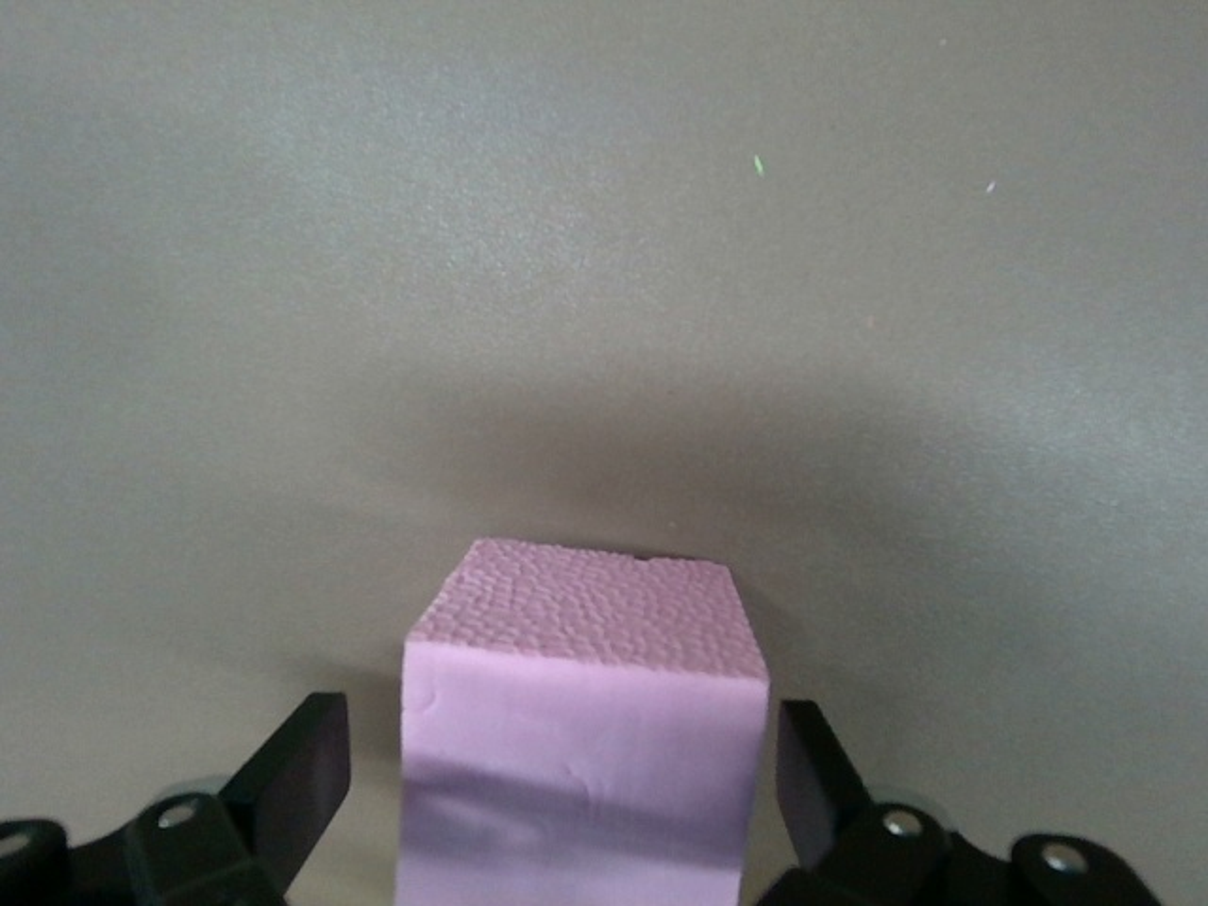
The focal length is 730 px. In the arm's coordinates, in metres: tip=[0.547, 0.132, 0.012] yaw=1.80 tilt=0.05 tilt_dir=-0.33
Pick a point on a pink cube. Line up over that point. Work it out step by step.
Pink cube: at (587, 738)
Where the gripper would land: (564, 737)
Error right in the image ≈ 0.008 m
Error up in the image ≈ 0.021 m
Image right, in the arm's axes = (cos(yaw), sin(yaw)) = (cos(1.80), sin(1.80)) = (-0.227, 0.974)
Image up, in the arm's axes = (-sin(yaw), cos(yaw)) = (-0.974, -0.227)
Move = error right × image right + error up × image up = 0.008 × (-0.227, 0.974) + 0.021 × (-0.974, -0.227) = (-0.022, 0.003) m
Target = tip + move = (0.547, 0.132) + (-0.022, 0.003) = (0.525, 0.135) m
Distance to move = √((-0.022)² + 0.003²) = 0.022 m
Lined up already (within 0.02 m)? 0.022 ≥ 0.02, so no
